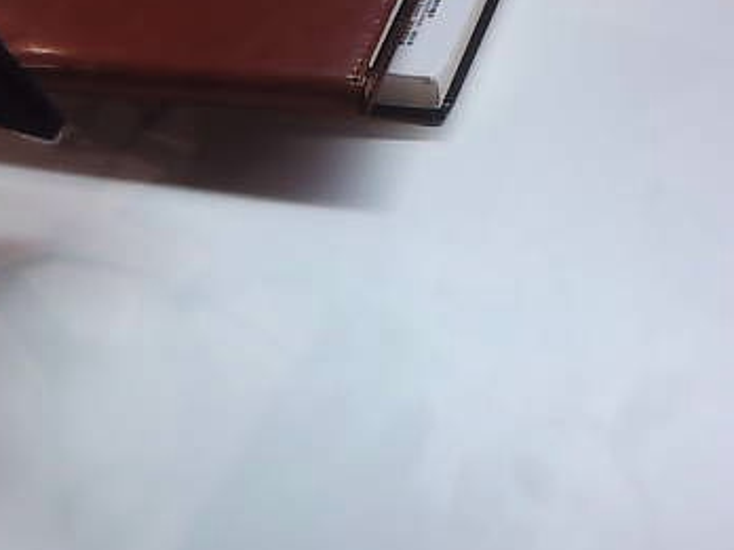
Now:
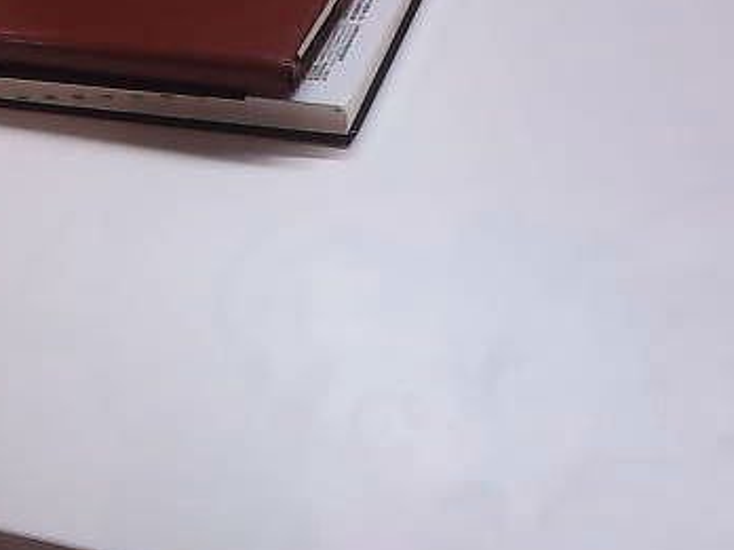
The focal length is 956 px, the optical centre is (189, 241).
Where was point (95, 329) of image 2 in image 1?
[143, 359]
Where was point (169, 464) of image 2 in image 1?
[230, 538]
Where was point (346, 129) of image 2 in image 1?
[439, 102]
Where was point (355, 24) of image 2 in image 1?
out of view
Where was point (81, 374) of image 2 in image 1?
[126, 416]
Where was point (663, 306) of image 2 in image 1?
out of view
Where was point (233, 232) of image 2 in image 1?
[302, 236]
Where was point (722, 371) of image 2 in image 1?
out of view
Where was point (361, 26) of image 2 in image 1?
out of view
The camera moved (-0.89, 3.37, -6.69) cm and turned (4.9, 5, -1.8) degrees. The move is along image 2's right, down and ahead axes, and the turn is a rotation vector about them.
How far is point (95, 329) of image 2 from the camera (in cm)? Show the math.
Same point in image 1: (143, 359)
Lens distortion: small
Corrected for the turn = (143, 359) rotated by (-4.9, -5, 1.8) degrees = (52, 442)
Parallax in y = 442 - 329 = 113 px
Pixels from centre = 442 - 241 = 201 px
Depth = (focal length · move down - pixels from centre · move ahead) / parallax = (956 · 3.37 - 201 · (-6.69)) / 113 = (3221.72 - (-1344.69)) / 113 = 4566.41 / 113 = 40.4 cm
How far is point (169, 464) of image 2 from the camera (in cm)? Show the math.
Same point in image 1: (230, 538)
Lens distortion: small
Corrected for the turn = (230, 538) rotated by (-4.9, -5, 1.8) degrees = (135, 630)
Parallax in y = 630 - 464 = 166 px
Pixels from centre = 630 - 241 = 389 px
Depth = (focal length · move down - pixels from centre · move ahead) / parallax = (956 · 3.37 - 389 · (-6.69)) / 166 = (3221.72 - (-2602.41)) / 166 = 5824.13 / 166 = 35.1 cm
